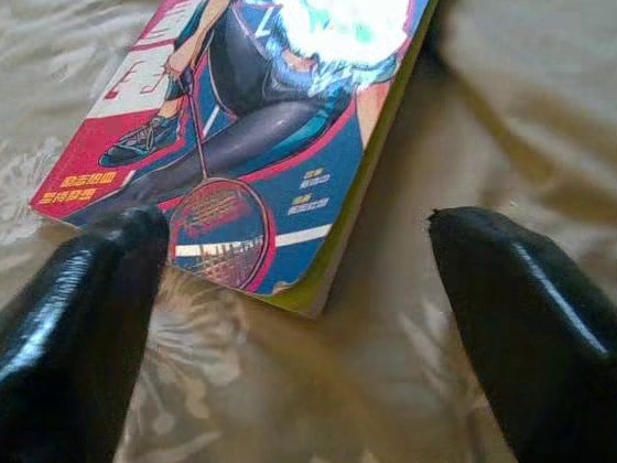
Less than 11 inches from the camera: is that where the point at [433, 92] is?
yep
Work out how far the cover at [267, 82] is from the camera's viewpoint. Give it in inches.
6.8
Length of the straight line joining the point at [583, 101] and the cover at [267, 82]? Give it in inches.
4.4
Which sits in front relative to the camera, the point at [577, 243] or the point at [543, 65]?
point at [577, 243]
